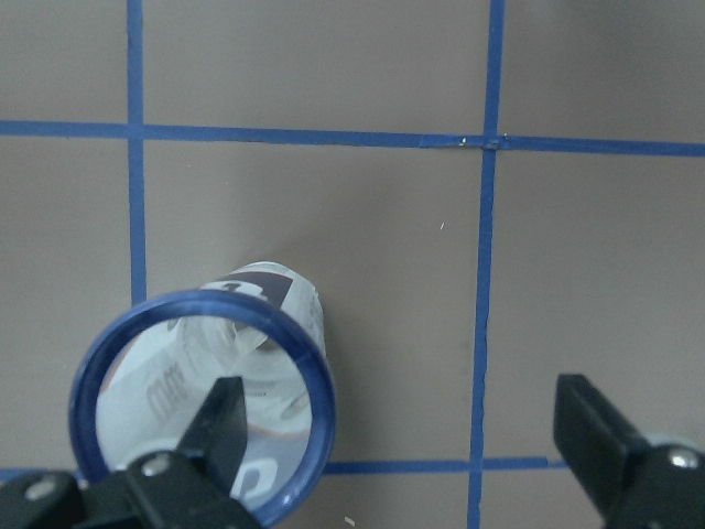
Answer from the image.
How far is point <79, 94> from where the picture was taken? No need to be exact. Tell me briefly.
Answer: 34 centimetres, roughly.
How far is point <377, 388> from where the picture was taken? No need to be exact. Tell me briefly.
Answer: 37 centimetres, roughly.
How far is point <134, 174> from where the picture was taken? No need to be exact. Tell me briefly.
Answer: 34 centimetres, roughly.
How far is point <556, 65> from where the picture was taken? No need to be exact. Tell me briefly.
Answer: 36 centimetres, roughly.
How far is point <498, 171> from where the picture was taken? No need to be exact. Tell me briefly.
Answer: 37 centimetres, roughly.
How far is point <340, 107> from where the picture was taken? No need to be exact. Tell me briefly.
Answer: 35 centimetres, roughly.
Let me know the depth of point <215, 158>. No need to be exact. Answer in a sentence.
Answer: It's about 35 centimetres away.
